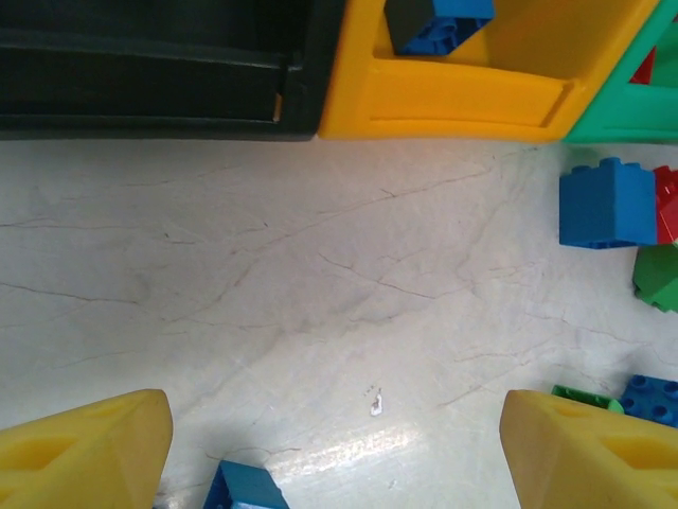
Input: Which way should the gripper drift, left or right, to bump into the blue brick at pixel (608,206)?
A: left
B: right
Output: B
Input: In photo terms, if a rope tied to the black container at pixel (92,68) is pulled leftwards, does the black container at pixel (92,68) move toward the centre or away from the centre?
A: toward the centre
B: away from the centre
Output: B
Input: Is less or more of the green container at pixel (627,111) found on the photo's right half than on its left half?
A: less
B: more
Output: B
